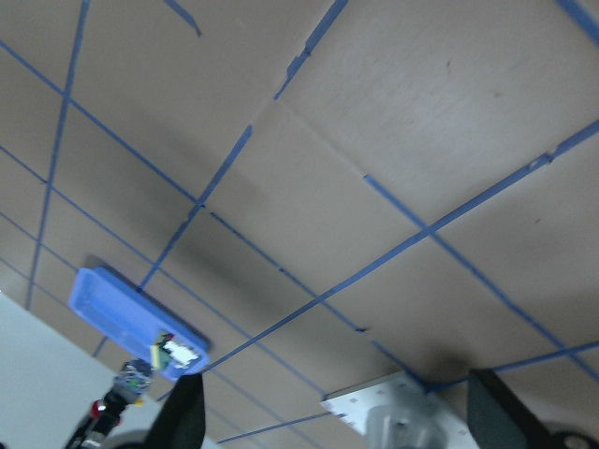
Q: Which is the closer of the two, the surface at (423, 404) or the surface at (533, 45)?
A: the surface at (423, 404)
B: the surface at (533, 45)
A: B
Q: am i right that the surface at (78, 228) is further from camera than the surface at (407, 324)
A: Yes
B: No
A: A
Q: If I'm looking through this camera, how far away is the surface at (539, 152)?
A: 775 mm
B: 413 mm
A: B
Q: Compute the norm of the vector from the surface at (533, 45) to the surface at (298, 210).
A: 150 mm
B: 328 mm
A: B
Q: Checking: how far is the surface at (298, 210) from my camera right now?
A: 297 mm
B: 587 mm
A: B
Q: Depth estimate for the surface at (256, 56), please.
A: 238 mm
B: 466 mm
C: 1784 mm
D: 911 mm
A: B
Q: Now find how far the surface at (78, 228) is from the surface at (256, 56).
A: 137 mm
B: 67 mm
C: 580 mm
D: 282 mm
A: C
